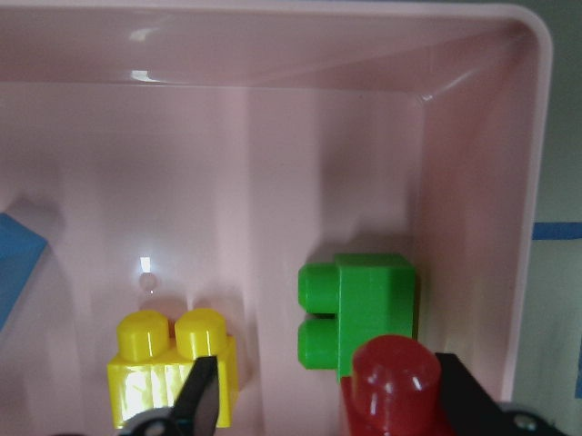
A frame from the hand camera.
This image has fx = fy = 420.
Operator: At what distance from the camera does the point at (446,226) appear in cm? Leave out the unit.
Robot: 19.9
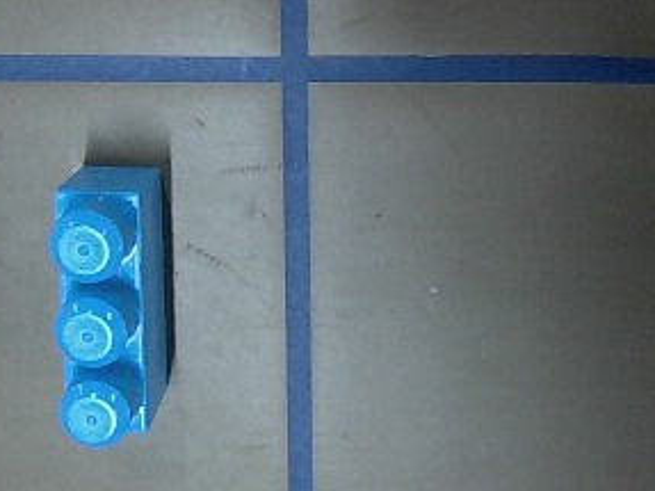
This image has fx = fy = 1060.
Operator: At what distance from the camera does the point at (101,332) appear in cm? Leave out the unit.
Robot: 36.1
